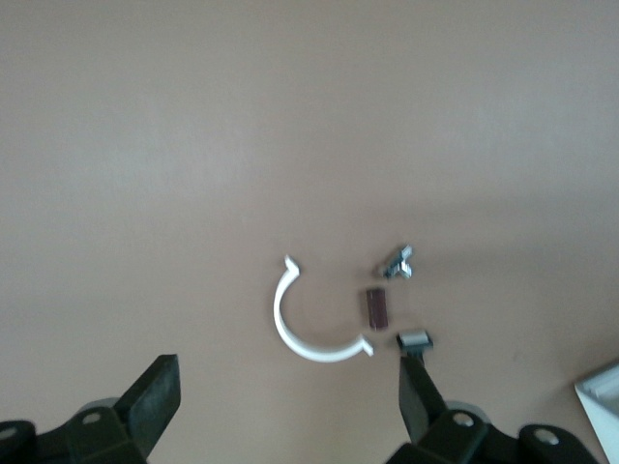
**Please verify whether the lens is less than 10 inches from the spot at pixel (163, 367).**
Yep.

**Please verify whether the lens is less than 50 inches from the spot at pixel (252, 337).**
Yep.

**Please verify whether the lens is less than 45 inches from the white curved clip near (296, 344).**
Yep.

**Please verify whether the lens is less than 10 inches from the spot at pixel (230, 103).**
Nope.

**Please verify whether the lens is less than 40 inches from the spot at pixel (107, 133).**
Yep.

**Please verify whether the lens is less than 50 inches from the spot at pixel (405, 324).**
Yep.

